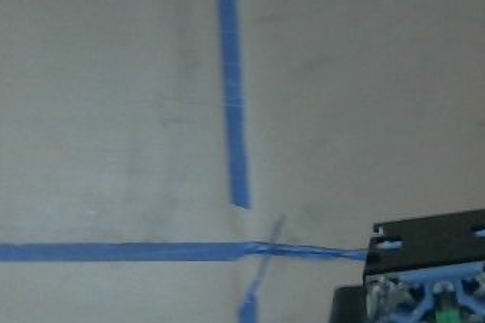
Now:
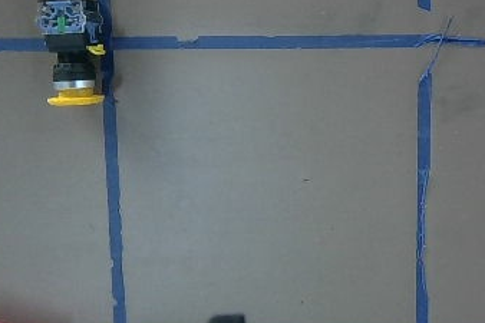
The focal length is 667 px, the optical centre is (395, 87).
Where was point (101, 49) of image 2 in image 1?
out of view
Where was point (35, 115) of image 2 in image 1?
out of view
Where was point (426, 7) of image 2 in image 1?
[243, 204]
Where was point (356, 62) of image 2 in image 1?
[144, 282]
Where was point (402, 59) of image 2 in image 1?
[211, 278]
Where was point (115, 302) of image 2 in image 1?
out of view
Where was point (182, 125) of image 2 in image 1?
out of view
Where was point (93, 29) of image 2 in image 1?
out of view
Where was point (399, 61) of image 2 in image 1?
[207, 280]
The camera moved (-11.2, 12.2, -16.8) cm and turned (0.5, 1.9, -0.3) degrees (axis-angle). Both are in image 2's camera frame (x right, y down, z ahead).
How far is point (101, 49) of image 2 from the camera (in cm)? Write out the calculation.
Same point in image 1: out of view, so can't triangulate
Depth by eye ≈ 48.5 cm
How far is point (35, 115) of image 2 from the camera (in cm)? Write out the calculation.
Same point in image 1: out of view, so can't triangulate
Depth by eye ≈ 51.1 cm
